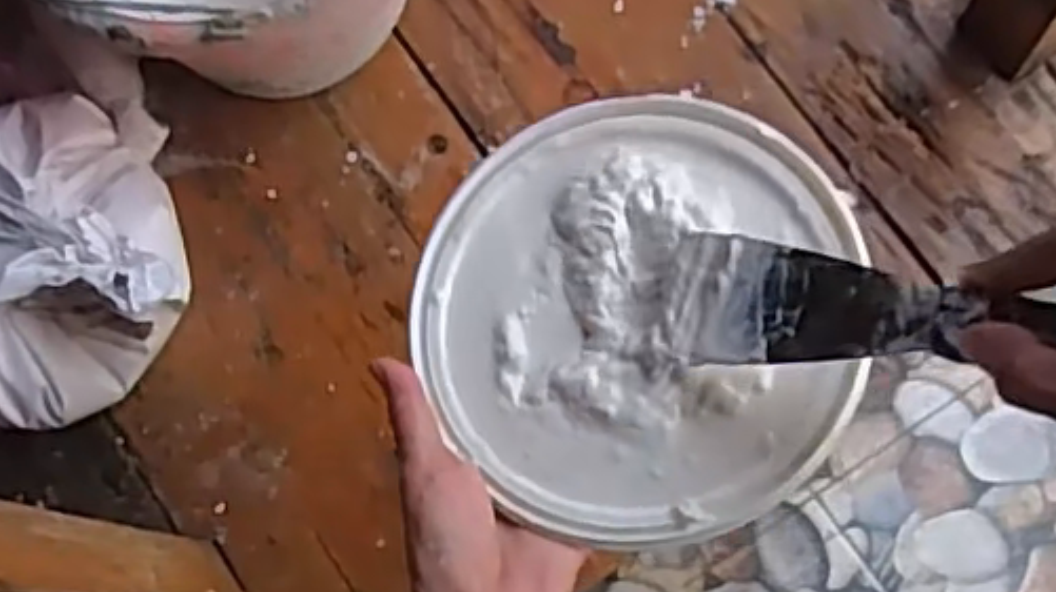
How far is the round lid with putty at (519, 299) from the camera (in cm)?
47.0
